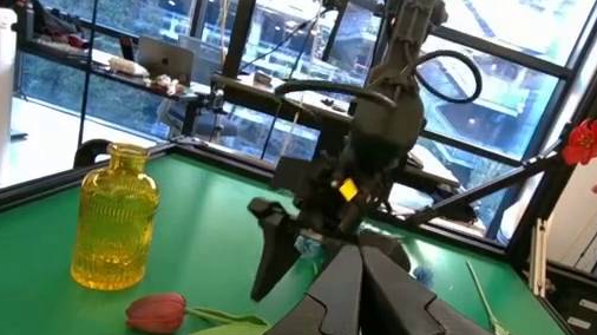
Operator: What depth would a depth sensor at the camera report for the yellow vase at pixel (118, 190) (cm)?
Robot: 32.5 cm
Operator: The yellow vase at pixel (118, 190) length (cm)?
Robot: 13.5 cm
